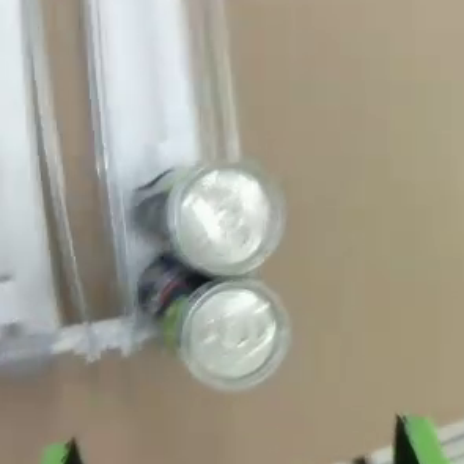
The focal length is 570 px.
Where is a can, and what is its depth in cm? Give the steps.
Pixel: (216, 213)
Edges: (205, 165), (214, 275)
Apparent size = √((214 - 205)² + (275 - 165)²) = 110 px
Actual size ≈ 5.1 cm
Depth = focal length · actual size / apparent size = 570 · 5.1 / 110 = 26.4 cm
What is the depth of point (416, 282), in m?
0.475
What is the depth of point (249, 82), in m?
0.419
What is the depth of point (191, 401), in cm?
42.7
